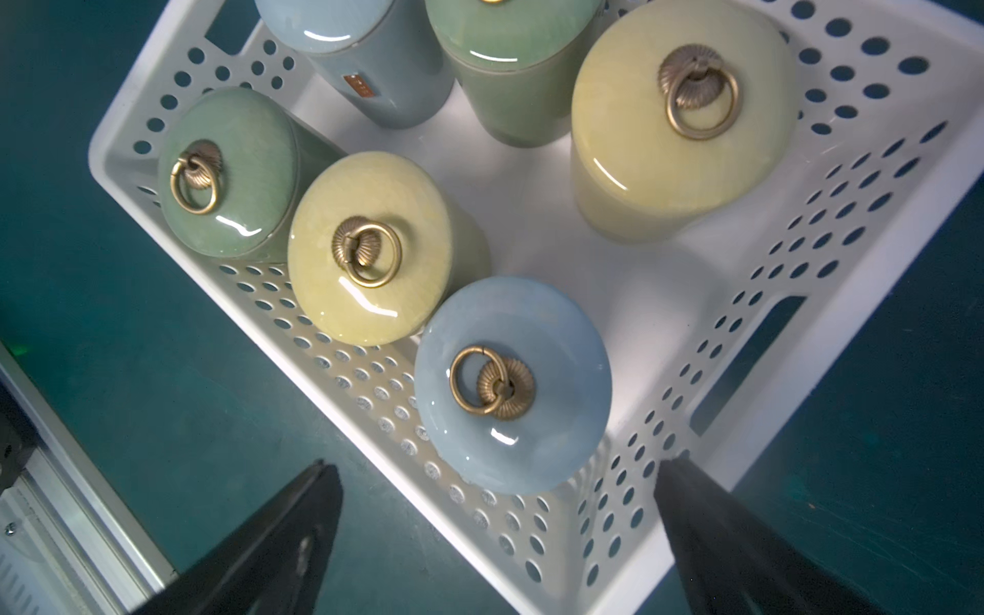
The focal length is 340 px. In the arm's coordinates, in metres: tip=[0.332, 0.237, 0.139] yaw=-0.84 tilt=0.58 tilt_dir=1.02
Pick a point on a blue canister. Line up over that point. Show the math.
Blue canister: pixel (517, 430)
Going straight down, the gripper lands at: (510, 447)
Offset right in the picture ≈ 0.003 m
Offset up in the picture ≈ 0.006 m
Picture right, in the arm's axes = (cos(yaw), sin(yaw)) = (cos(-0.84), sin(-0.84)) = (0.667, -0.745)
Picture up, in the arm's axes = (-sin(yaw), cos(yaw)) = (0.745, 0.667)
Move = offset right × picture right + offset up × picture up = 0.003 × (0.667, -0.745) + 0.006 × (0.745, 0.667) = (0.006, 0.002) m
Goal = tip + move = (0.332, 0.237) + (0.006, 0.002) = (0.338, 0.239) m
Length of the move = √(0.006² + 0.002²) = 0.006 m
Already lined up (within 0.02 m)? 0.006 < 0.02, so yes
